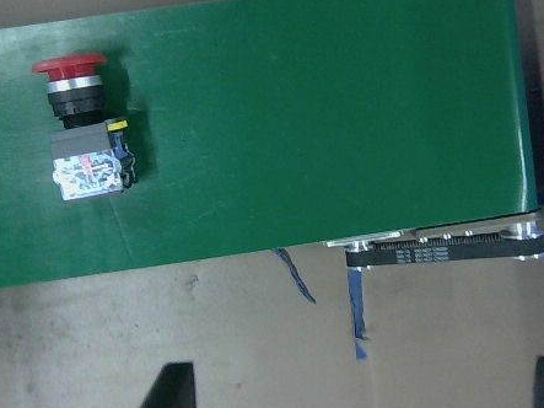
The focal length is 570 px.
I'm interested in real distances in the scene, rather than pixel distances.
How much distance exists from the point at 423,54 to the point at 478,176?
0.265 feet

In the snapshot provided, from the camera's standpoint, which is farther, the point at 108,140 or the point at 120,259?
the point at 120,259

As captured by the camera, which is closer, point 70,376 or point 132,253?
point 132,253

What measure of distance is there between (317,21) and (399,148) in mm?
90

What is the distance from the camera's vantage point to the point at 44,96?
345 millimetres

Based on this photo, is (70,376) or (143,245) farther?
(70,376)

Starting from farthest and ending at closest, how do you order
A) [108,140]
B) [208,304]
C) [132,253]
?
[208,304]
[132,253]
[108,140]

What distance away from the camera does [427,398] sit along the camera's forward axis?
43.3 centimetres

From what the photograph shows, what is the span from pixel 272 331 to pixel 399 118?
0.620ft

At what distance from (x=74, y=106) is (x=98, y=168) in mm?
38

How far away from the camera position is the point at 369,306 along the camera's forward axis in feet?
1.40

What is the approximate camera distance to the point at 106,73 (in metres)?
0.34

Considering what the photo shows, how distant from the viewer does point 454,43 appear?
1.083 feet

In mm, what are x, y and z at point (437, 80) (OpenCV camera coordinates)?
(100, -74, 333)

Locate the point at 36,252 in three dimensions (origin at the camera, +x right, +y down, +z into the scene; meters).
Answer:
(-0.140, 0.028, 0.356)

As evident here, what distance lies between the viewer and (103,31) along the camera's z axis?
1.108 ft

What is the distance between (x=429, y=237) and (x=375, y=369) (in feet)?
0.44

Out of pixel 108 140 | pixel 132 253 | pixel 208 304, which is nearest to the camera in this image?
pixel 108 140

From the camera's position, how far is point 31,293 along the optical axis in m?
0.43

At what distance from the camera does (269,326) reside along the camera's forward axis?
43.1 cm

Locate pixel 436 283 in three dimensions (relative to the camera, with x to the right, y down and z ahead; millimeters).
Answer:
(122, 59, 421)

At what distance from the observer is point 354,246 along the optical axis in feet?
1.24

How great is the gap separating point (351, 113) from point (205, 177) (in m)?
0.10
